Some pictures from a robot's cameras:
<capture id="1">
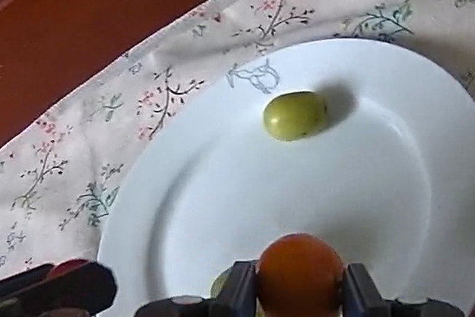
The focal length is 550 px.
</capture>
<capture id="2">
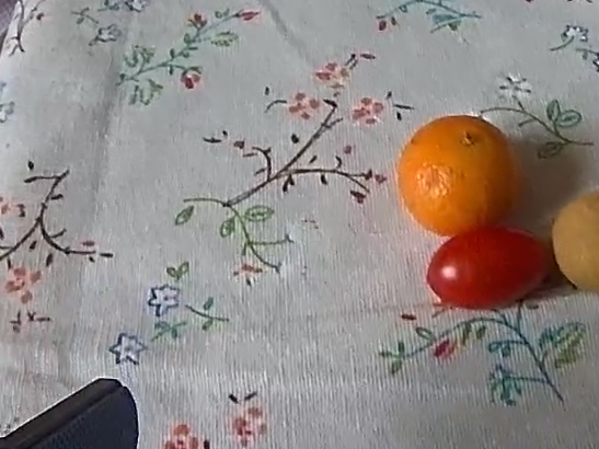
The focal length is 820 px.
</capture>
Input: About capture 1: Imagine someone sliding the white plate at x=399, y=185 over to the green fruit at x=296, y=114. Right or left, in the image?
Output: left
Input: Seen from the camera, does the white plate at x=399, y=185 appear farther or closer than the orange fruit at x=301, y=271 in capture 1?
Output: farther
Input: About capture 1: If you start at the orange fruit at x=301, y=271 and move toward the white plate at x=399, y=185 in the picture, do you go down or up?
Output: up
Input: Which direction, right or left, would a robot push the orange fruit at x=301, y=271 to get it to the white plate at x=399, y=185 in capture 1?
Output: right
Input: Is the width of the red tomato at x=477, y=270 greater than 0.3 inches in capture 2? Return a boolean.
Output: true
